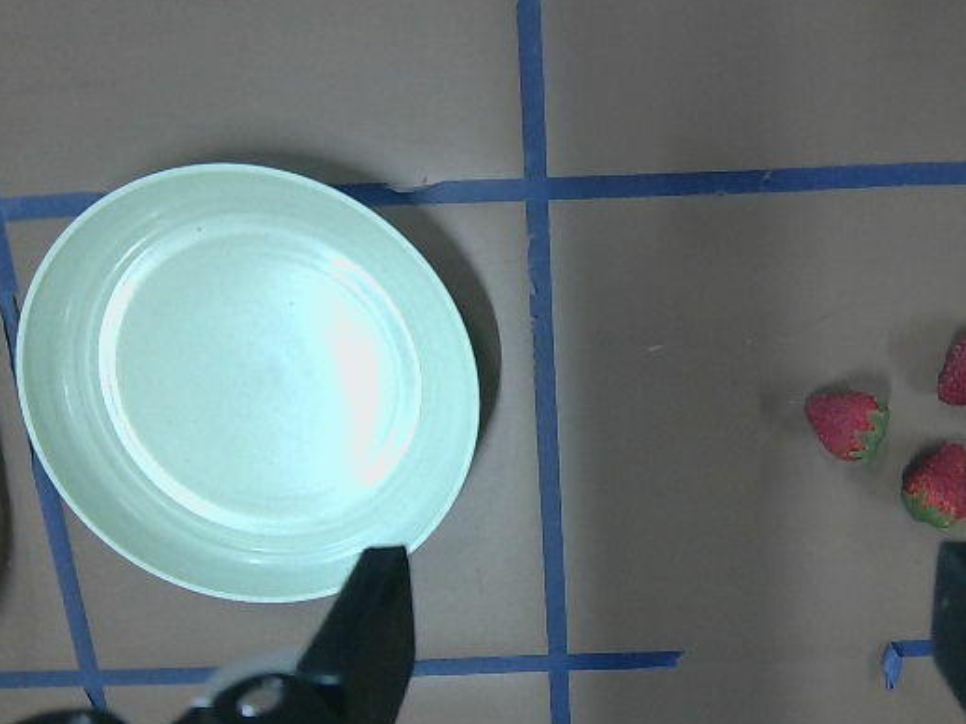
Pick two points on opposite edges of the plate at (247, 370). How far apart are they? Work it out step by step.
Actual span ≈ 19.6 cm
Edges: (56, 485), (434, 274)
Apparent span = √((434 − 56)² + (485 − 274)²) = 433 px
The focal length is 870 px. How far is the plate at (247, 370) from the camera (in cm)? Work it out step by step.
Distance = focal length × actual span ÷ apparent span = 870 × 19.6 ÷ 433 = 39.4 cm
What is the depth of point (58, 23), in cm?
35.6
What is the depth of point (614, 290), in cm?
39.0
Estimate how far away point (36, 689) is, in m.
0.445
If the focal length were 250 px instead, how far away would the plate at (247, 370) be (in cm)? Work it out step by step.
Distance = focal length × actual span ÷ apparent span = 250 × 19.6 ÷ 433 = 11.3 cm
